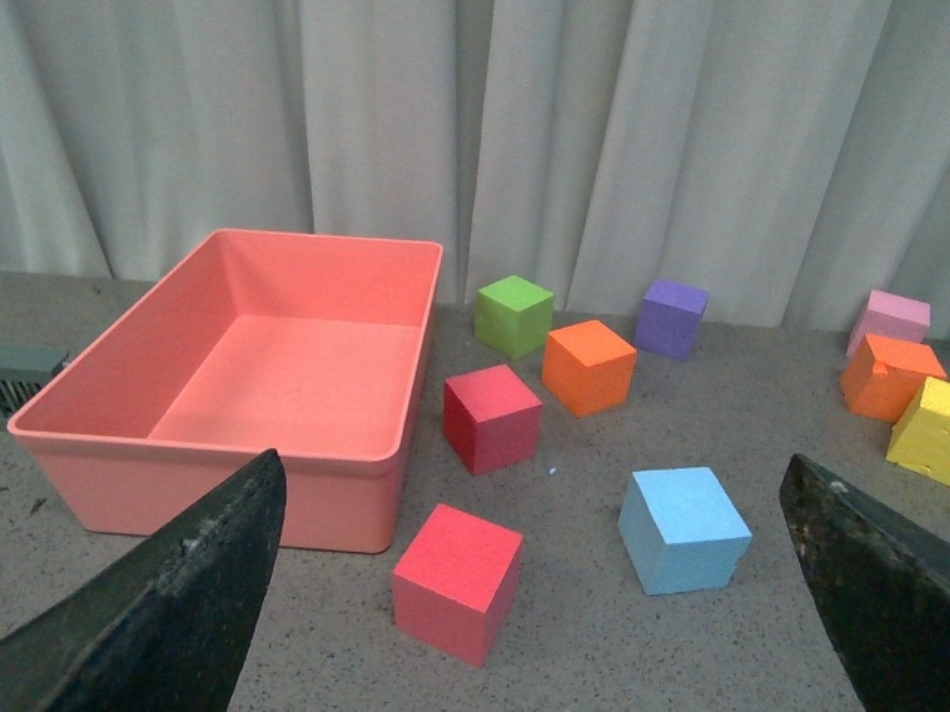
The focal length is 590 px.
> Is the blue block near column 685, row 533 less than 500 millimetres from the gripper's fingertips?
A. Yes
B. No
A
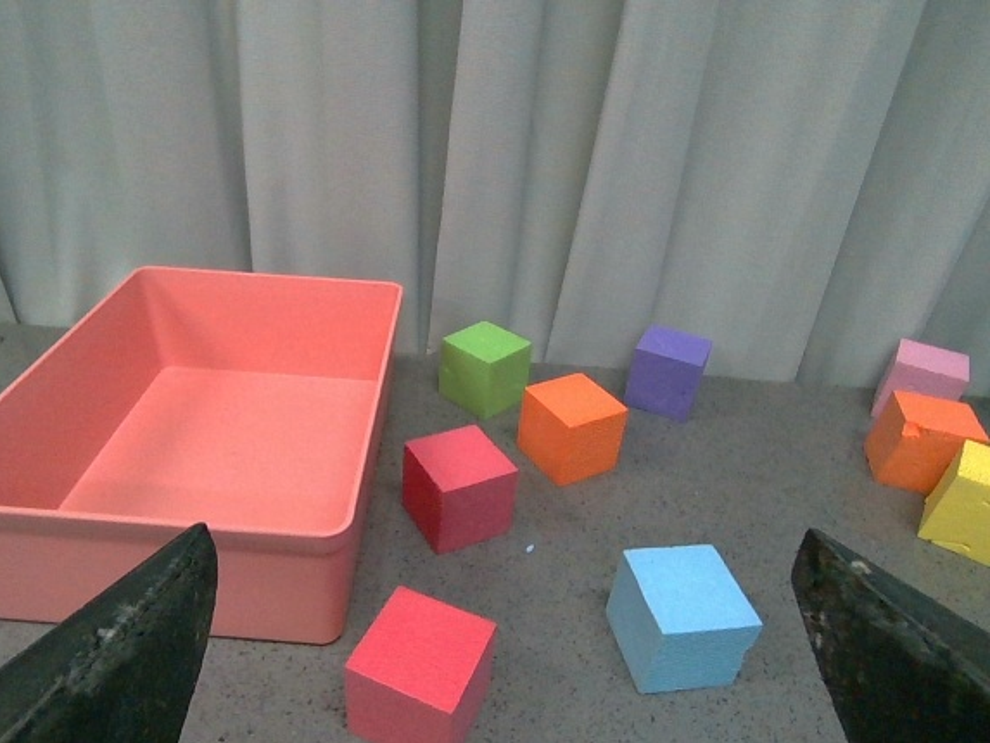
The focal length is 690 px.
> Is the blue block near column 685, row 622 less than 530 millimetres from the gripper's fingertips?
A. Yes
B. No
A
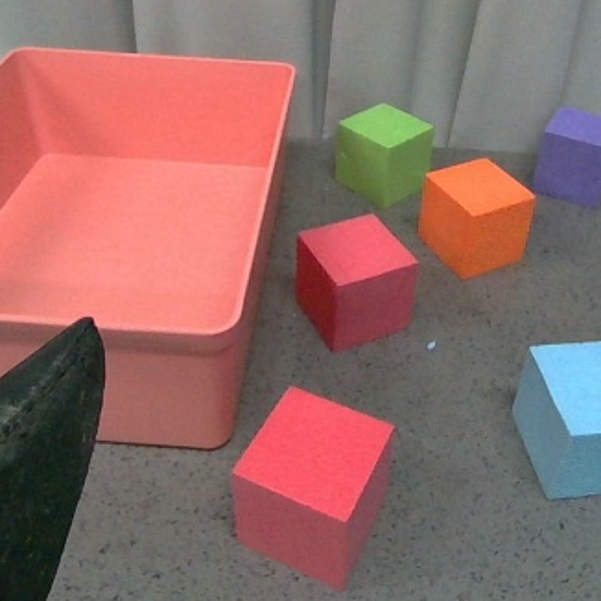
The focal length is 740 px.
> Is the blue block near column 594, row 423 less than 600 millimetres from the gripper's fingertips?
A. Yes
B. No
A
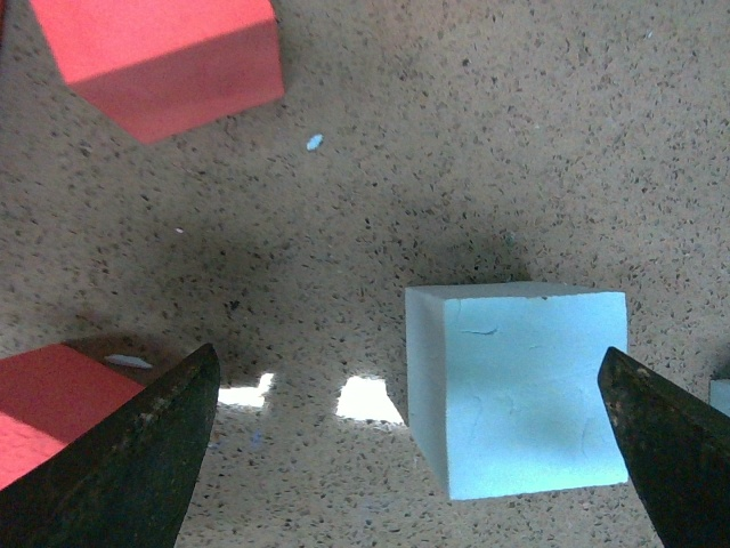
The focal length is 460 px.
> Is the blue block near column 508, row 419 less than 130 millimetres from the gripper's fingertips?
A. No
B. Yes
B
